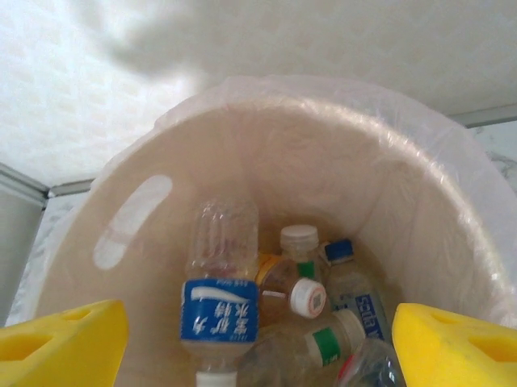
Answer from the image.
Which side of centre would the bin near column 347, row 157 appear on in a copy of this photo wrongly mirrored left-to-right once, right or left? Answer in JSON.

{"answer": "left"}

Suppose the image is cut down the middle and the two halves trade places. Would the part of the bin near column 347, row 157 then sit in the left-hand half? Answer in JSON.

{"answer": "yes"}

